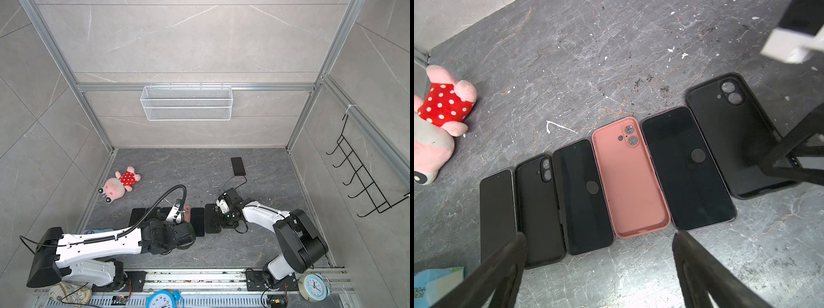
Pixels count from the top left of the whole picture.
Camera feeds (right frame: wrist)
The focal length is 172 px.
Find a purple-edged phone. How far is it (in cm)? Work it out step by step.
Position in the image: (688, 170)
Edges: (659, 180), (713, 160)
Size in pixels = sqrt((713 - 659)**2 + (180 - 160)**2) = 58 px
Physical size ~ 7.3 cm
Depth = focal length * physical size / size in pixels = 172 * 7.3 / 58 = 21.6 cm
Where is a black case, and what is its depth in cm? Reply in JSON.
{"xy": [732, 139], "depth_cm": 22.7}
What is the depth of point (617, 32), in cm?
33.2
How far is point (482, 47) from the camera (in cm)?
44.6
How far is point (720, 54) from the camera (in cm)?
26.4
